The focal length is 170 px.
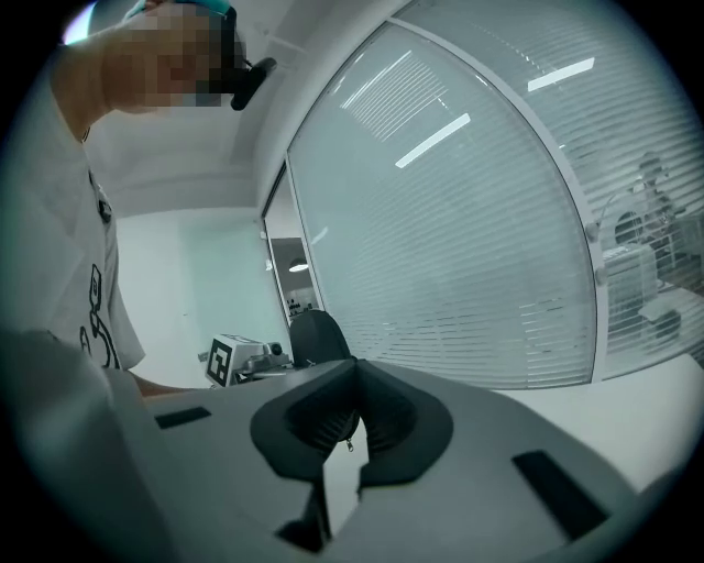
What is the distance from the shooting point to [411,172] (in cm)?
45.4

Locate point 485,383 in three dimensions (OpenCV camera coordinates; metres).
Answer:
(0.402, 0.319, 0.382)

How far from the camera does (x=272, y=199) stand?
1.464 m

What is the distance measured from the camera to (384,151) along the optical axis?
1.652 feet

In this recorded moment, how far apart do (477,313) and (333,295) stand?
2.161ft

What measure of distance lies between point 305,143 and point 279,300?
1.434m

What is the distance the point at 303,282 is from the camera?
2.441 meters

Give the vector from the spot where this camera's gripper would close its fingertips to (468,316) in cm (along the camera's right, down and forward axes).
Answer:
(33.0, 5.2, 30.9)

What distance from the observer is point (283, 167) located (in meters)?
1.121

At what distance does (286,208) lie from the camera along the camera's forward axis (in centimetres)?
166.6

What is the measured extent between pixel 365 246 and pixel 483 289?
0.435 m

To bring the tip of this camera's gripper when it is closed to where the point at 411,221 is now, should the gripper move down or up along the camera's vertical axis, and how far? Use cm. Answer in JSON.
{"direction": "up", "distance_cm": 23.4}

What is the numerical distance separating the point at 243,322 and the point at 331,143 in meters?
1.668

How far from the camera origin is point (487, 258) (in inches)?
14.06

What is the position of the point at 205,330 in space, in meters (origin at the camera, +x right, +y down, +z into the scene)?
(-1.444, 0.497, 1.256)

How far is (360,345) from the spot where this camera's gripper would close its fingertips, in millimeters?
737

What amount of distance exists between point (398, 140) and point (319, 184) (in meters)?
0.483

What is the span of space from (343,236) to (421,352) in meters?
0.572

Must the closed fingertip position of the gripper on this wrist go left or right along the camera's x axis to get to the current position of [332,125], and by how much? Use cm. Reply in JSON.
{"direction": "left", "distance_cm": 10.1}

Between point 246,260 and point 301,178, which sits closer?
point 301,178

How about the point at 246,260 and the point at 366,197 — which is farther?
the point at 246,260

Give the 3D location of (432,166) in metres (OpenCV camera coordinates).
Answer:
(0.228, -0.328, 0.405)

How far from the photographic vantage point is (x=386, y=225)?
0.565 meters

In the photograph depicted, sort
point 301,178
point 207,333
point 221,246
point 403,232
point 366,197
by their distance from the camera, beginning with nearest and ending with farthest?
1. point 403,232
2. point 366,197
3. point 301,178
4. point 207,333
5. point 221,246

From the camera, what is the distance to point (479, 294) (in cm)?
38.6

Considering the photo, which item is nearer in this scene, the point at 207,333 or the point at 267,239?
the point at 207,333

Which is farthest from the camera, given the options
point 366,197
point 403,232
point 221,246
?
point 221,246
